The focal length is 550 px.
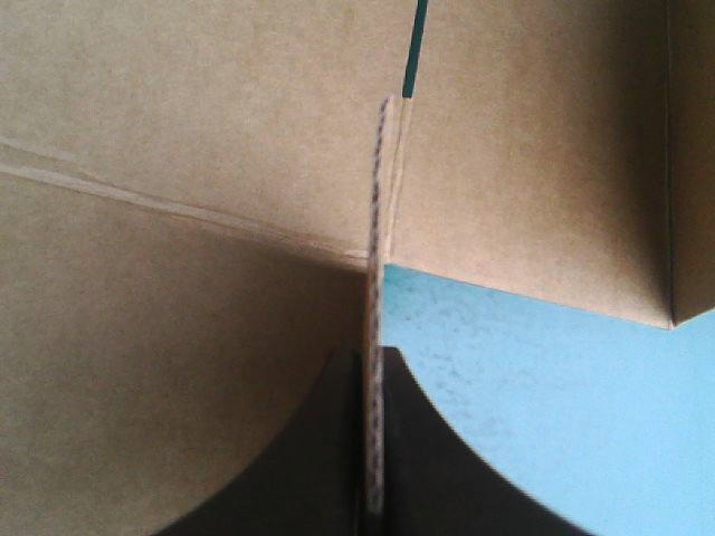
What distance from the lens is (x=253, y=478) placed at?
0.238 feet

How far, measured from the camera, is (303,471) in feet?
0.24

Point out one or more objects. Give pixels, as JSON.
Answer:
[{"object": "box", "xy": [202, 112]}]

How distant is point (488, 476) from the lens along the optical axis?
0.07m

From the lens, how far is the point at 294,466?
0.07m

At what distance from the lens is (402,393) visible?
0.10 metres

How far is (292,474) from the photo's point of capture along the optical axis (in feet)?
0.24

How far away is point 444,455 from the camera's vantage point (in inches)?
3.08

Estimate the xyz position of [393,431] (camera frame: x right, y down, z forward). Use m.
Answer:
(0.006, 0.029, 0.085)

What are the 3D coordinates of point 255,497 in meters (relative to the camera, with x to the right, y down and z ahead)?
(-0.012, 0.031, 0.067)

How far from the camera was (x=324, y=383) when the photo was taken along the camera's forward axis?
101 millimetres

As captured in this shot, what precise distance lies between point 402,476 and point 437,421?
17 mm
